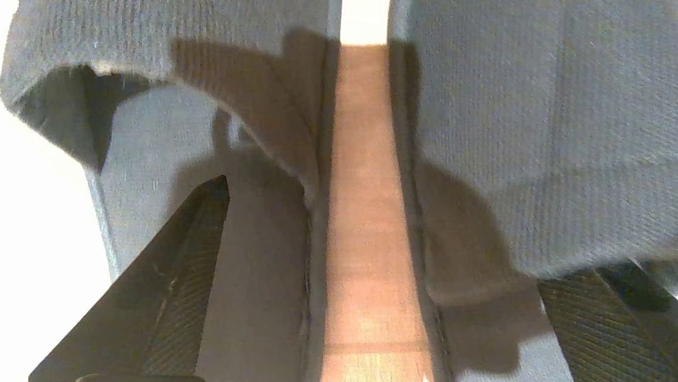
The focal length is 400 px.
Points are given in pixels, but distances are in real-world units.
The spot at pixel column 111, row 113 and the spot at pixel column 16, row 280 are 3 inches apart.
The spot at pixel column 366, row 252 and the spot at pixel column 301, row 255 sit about 1 inch from each other.
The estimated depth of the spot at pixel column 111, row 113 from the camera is 6 inches.
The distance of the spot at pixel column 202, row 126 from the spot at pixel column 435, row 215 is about 3 inches.
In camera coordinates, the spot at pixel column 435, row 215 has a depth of 5 inches.
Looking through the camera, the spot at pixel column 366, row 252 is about 6 inches away.
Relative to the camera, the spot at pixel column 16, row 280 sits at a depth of 6 inches.
